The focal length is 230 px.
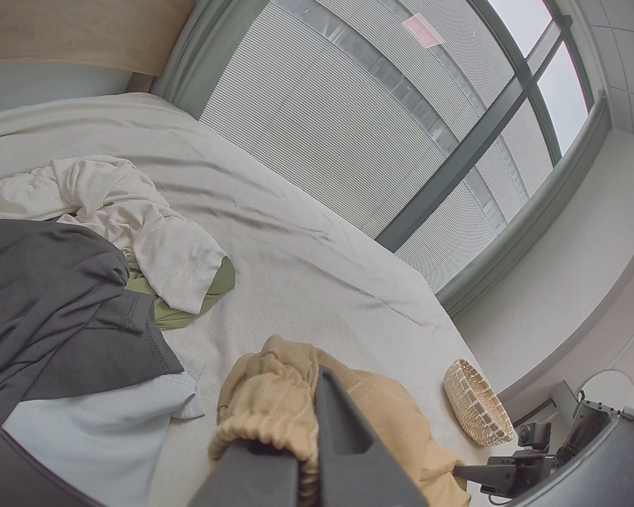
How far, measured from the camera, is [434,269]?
1.63 m

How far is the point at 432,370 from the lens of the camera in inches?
21.73

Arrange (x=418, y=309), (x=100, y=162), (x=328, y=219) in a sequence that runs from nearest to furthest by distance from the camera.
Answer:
(x=100, y=162)
(x=418, y=309)
(x=328, y=219)

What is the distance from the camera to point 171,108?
2.390ft

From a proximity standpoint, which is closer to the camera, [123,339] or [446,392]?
[123,339]

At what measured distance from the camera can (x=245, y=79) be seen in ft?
2.93

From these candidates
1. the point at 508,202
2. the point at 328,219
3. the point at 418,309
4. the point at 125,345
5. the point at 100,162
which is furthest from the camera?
the point at 508,202

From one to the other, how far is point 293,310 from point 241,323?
0.11m

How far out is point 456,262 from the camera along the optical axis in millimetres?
1632

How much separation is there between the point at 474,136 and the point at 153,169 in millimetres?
1673

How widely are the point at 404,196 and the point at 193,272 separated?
1417 millimetres

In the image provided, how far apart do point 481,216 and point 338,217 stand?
3.691 ft

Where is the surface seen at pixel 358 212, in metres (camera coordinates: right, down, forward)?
(0.264, -0.257, 1.410)

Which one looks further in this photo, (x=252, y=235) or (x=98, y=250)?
(x=252, y=235)

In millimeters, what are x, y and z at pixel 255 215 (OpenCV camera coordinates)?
(-151, -94, 537)

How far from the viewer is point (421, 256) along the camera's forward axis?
1.54 m

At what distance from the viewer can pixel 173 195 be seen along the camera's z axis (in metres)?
0.37

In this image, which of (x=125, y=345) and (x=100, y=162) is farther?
(x=100, y=162)

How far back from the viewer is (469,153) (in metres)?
1.19

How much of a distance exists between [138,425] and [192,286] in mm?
167

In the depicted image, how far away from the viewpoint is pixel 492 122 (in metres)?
1.10

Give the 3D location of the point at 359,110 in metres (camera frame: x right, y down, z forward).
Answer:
(0.237, -0.758, 1.074)

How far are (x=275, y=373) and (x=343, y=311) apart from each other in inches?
17.21
